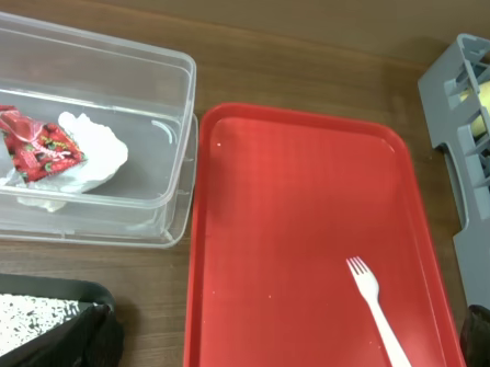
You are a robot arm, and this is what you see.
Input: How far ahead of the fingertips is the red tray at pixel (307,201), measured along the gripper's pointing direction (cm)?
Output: Approximately 33.1 centimeters
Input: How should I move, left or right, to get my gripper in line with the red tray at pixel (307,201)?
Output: Right
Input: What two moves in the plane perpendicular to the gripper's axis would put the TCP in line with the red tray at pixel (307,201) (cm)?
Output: Right 2.1 centimeters; down 12.9 centimeters
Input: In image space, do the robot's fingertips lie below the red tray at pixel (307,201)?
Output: Yes
